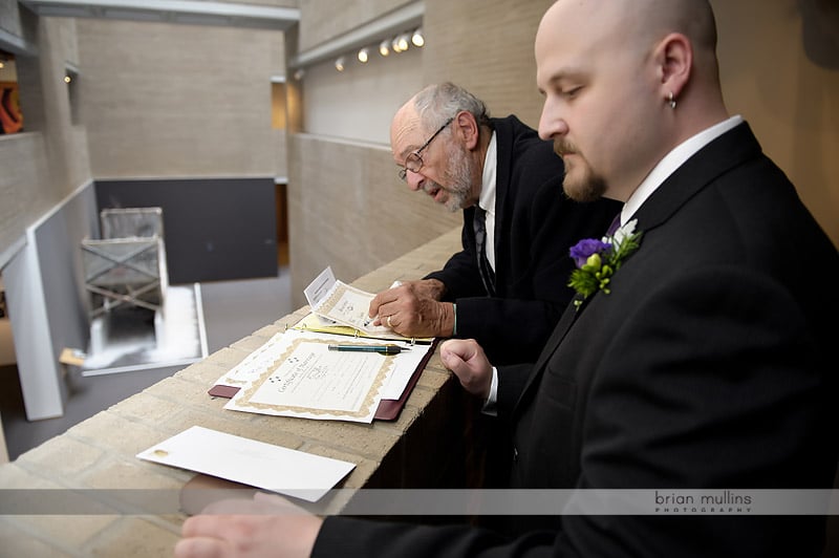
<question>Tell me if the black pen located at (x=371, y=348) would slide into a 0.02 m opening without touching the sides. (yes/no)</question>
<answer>yes</answer>
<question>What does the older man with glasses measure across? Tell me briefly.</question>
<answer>I'd say 0.47 m.</answer>
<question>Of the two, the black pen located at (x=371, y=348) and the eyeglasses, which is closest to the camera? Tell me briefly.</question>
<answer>The black pen sits closer.</answer>
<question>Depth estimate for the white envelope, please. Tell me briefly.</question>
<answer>0.85 m from the camera.</answer>
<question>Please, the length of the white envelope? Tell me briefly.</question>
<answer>Roughly 0.24 m at its longest.</answer>
